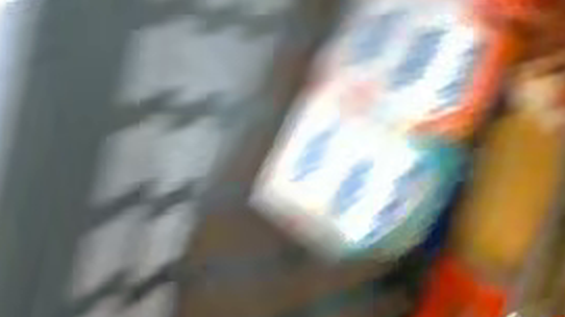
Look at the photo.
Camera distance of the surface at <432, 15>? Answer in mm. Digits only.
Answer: 248
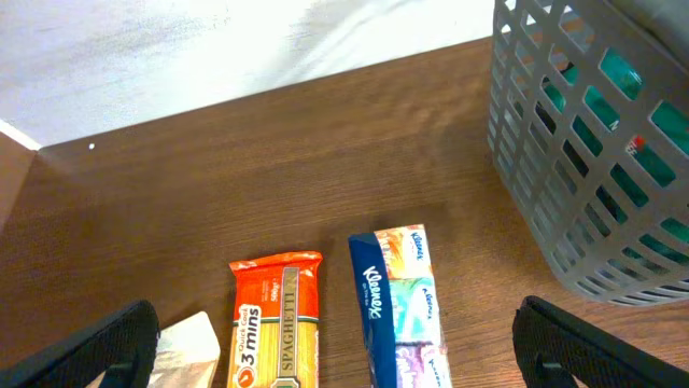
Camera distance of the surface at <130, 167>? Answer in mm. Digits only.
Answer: 524
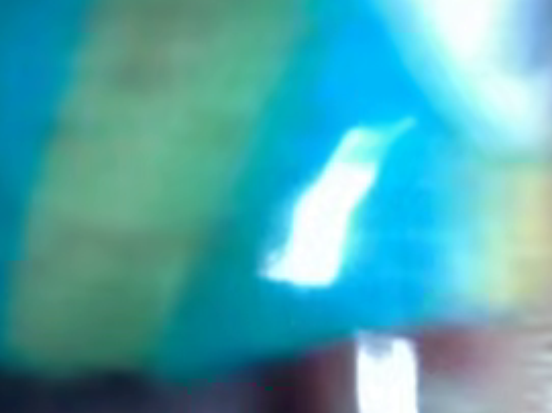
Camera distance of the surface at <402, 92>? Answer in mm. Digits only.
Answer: 95
